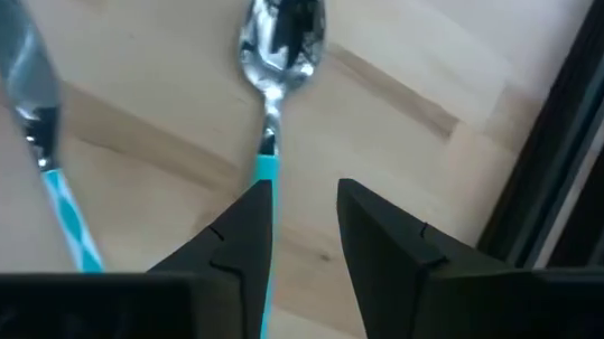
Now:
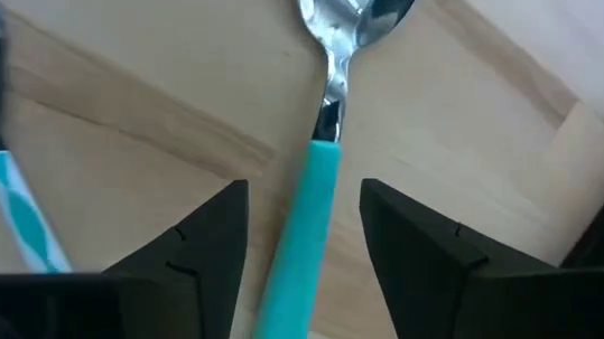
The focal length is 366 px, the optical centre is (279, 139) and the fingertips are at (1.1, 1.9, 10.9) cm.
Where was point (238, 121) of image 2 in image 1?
[205, 144]
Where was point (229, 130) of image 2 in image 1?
[200, 150]
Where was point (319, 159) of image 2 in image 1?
[265, 167]
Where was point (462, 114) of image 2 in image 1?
[369, 134]
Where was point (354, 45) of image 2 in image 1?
[282, 91]
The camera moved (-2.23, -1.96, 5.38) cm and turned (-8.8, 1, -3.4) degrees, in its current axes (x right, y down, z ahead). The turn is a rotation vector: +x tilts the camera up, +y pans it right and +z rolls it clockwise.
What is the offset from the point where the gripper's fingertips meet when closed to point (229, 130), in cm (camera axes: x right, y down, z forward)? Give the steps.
Match in image 1: (200, 150)
Lens distortion: small
With the camera's turn undone = (200, 150) rotated by (8.8, -1, 3.4) degrees = (194, 89)
Disparity in y = 89 - 130 = -41 px
Pixels from centre = 89 - 139 = -50 px
Depth = (focal length * move down - pixels from centre * move ahead) / disparity = (366 * (-1.96) - (-50) * 5.38) / (-41) = (-717.36 - (-269)) / (-41) = -448.36 / (-41) = 10.9 cm
Right of the camera = (x - centre x) * depth / focal length = (229 - 279) * 10.9 / 366 = -1.5 cm
Down from the camera = (y - centre y) * depth / focal length = (130 - 139) * 10.9 / 366 = -0.3 cm
From the fingertips = (right, down, depth) - fingertips = (-1.5, -0.3, 10.9) - (1.1, 1.9, 10.9) = (-2.6, -2.2, 0.0) cm
Would the fingertips close on that exact spot? no
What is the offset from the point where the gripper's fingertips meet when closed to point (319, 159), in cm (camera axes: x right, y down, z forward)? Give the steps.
Match in image 1: (265, 167)
Lens distortion: small
With the camera's turn undone = (265, 167) rotated by (8.8, -1, 3.4) degrees = (259, 110)
Disparity in x = 259 - 319 = -60 px
Pixels from centre = 259 - 279 = -20 px
Depth = (focal length * move right - pixels from centre * move ahead) / disparity = (366 * (-2.23) - (-20) * 5.38) / (-60) = (-816.18 - (-107.6)) / (-60) = -708.58 / (-60) = 11.8 cm
Right of the camera = (x - centre x) * depth / focal length = (319 - 279) * 11.8 / 366 = 1.3 cm
Down from the camera = (y - centre y) * depth / focal length = (159 - 139) * 11.8 / 366 = 0.6 cm
From the fingertips = (right, down, depth) - fingertips = (1.3, 0.6, 11.8) - (1.1, 1.9, 10.9) = (0.2, -1.3, 0.9) cm
Would the fingertips close on that exact spot? maybe
